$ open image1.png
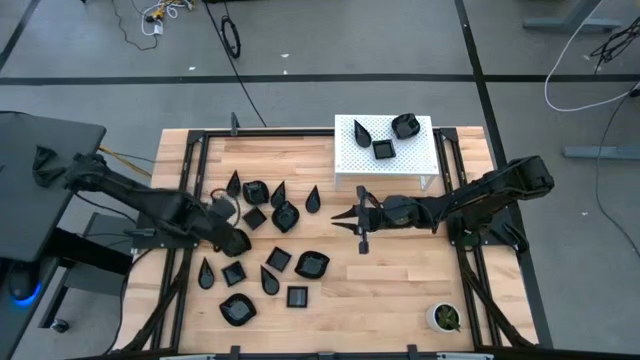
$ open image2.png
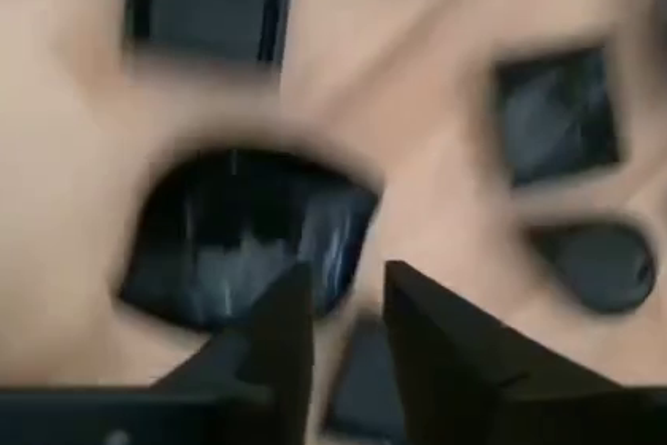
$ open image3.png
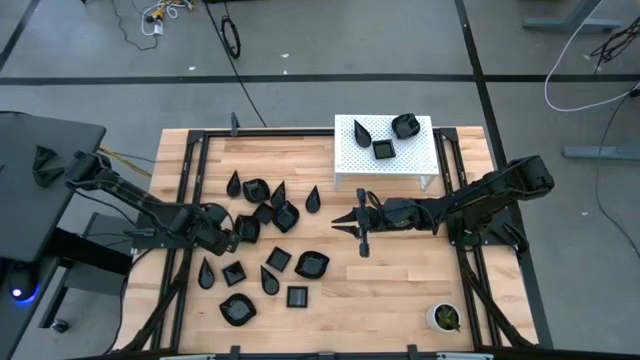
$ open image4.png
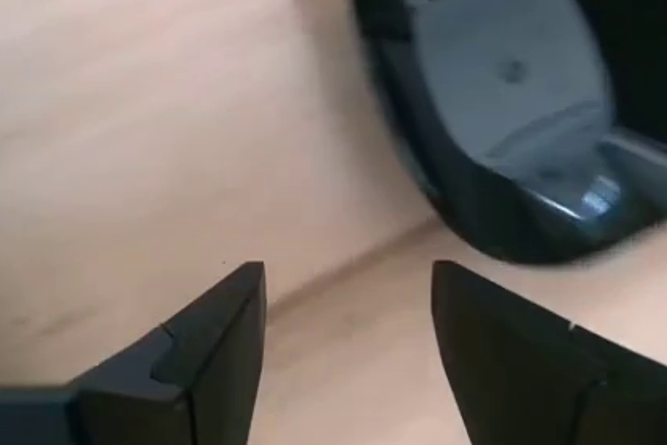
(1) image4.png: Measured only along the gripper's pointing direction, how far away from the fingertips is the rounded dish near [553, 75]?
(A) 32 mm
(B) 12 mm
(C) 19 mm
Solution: A
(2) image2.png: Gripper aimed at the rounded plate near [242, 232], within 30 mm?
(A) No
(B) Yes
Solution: A
